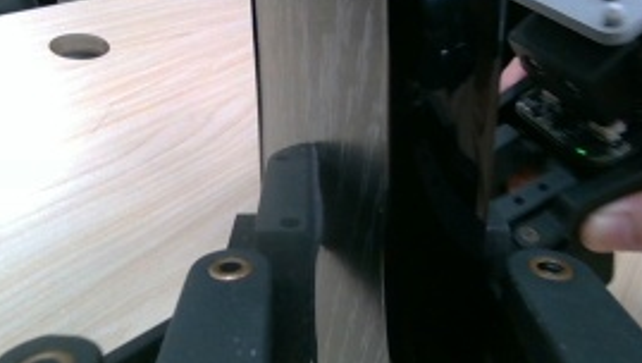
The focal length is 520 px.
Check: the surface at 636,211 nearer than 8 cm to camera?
No
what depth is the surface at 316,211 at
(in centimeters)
It's 8.7 cm away.
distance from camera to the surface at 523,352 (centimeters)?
6.7 cm, roughly.
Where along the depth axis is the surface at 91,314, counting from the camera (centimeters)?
Roughly 25.7 cm from the viewpoint.
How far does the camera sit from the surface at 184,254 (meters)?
Looks like 0.298 m.
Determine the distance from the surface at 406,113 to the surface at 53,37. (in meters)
My estimate is 0.479 m.
